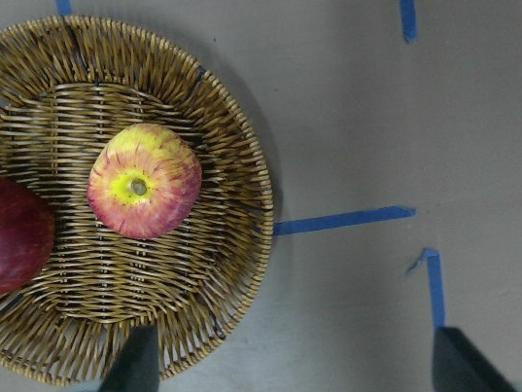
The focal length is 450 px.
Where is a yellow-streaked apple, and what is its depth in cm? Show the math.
Location: (145, 177)
Endpoints: (113, 230), (177, 134)
Size in pixels = √((177 − 113)² + (230 − 134)²) = 115 px
True size ≈ 6.9 cm
Distance = focal length × true size ÷ size in pixels = 450 × 6.9 ÷ 115 = 27.0 cm
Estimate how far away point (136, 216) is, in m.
0.266
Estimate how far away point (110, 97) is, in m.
0.320
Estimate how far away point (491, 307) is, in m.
0.343
